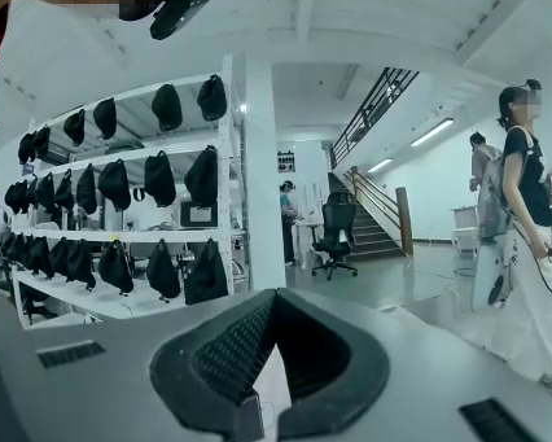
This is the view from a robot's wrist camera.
How far is the spot at column 311, row 36 from me, looking through this camera in meters? Answer in a sentence.
Answer:
The camera is 1.37 m from the spot at column 311, row 36.
If you stretched a string from the spot at column 270, row 228 straight to the spot at column 344, row 227, how long would it be in meters? Tell me briefly.
Answer:
About 1.59 m apart.
Any idea how far the spot at column 311, row 36 is from the spot at column 311, row 70 in meters? Tell me briefly.
Answer:
2.45 m or so.
Guess how far the spot at column 443, row 81 is from the lens. (Unit: meters) Tell me briefly.
Answer:
Approximately 1.82 m.
Which one is closer up, the spot at column 385, row 104 or the spot at column 344, row 227? Answer in a sentence.
Answer:
That would be the spot at column 344, row 227.
What is the depth separation between the spot at column 270, row 228 and the spot at column 425, row 162, the farther of the two in meters? Tell me briefly.
Answer:
by 2.31 m
What's the range from the camera to the spot at column 311, row 70 in meters? Tell me briefly.
Answer:
Roughly 3.35 m.
